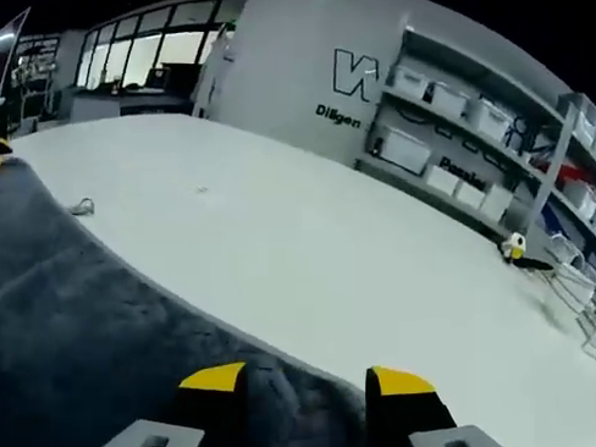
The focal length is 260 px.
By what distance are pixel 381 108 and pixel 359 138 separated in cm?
38.0

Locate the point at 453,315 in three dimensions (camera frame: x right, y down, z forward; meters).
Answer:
(0.190, 0.107, 0.258)

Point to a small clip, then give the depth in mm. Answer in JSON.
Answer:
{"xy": [83, 205], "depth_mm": 223}

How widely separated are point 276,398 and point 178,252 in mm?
156

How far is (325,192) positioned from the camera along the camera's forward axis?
0.513m

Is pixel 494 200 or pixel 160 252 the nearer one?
pixel 160 252

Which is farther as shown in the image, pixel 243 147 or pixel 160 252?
pixel 243 147

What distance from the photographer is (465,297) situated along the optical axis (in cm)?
30.9

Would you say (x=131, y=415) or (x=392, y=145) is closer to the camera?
(x=131, y=415)

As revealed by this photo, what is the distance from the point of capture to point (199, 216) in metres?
0.286

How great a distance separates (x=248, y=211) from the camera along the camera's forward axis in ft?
1.091

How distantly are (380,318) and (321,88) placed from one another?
8.362ft

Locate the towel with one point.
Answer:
(31,302)

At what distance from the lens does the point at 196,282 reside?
193mm

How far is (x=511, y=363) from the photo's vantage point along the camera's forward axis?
0.198m

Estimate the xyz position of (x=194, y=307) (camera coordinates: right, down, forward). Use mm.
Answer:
(-75, 59, 170)

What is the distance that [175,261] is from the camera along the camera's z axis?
8.12 inches

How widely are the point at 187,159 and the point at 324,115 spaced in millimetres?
2224

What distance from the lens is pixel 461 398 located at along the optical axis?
148 mm
